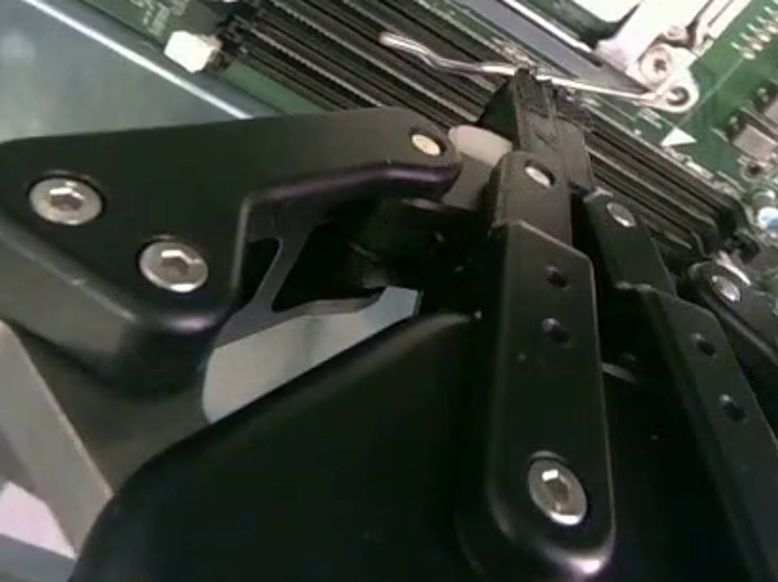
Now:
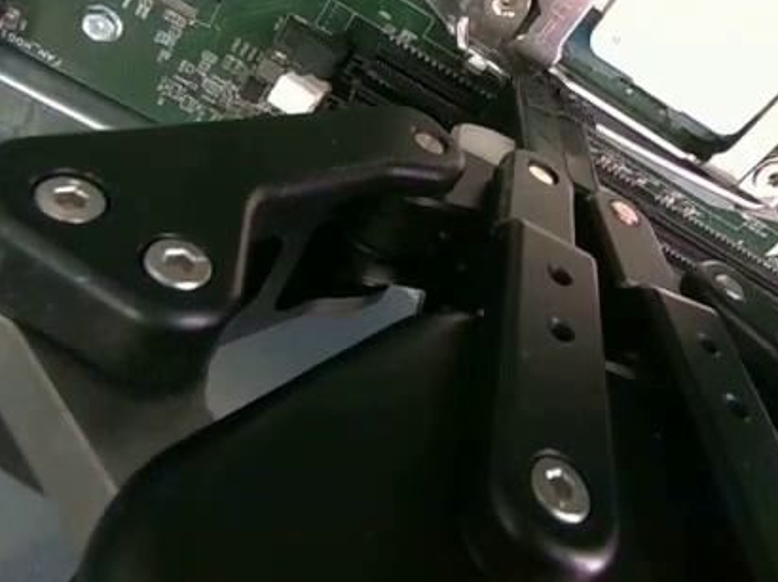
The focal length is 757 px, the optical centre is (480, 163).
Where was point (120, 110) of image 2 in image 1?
[79, 4]
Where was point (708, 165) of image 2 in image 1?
[599, 53]
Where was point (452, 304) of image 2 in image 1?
on the gripper
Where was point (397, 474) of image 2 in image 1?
on the gripper
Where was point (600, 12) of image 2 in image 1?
out of view
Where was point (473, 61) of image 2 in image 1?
out of view
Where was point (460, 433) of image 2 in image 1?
on the gripper
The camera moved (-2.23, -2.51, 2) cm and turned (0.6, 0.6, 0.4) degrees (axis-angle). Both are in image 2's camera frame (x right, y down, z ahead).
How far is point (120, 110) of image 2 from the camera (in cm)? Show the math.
In image 1: (79, 4)
Lens distortion: small
With the camera's turn undone = (79, 4) rotated by (-0.6, -0.6, -0.4) degrees = (69, 14)
Shift in y = 14 − 110 = -96 px
Pixels from centre = 14 − 163 = -149 px
Depth = (focal length × move down − pixels from centre × move ahead) / shift = (757 × (-2.51) − (-149) × 2) / (-96) = (-1900.07 − (-298)) / (-96) = -1602.07 / (-96) = 16.7 cm
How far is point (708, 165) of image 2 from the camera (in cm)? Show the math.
In image 1: (599, 53)
Lens distortion: small
With the camera's turn undone = (599, 53) rotated by (-0.6, -0.6, -0.4) degrees = (590, 60)
Shift in x = 590 − 708 = -118 px
Pixels from centre = 590 − 480 = 110 px
Depth = (focal length × move right − pixels from centre × move ahead) / shift = (757 × (-2.23) − 110 × 2) / (-118) = (-1688.11 − 220) / (-118) = -1908.11 / (-118) = 16.2 cm
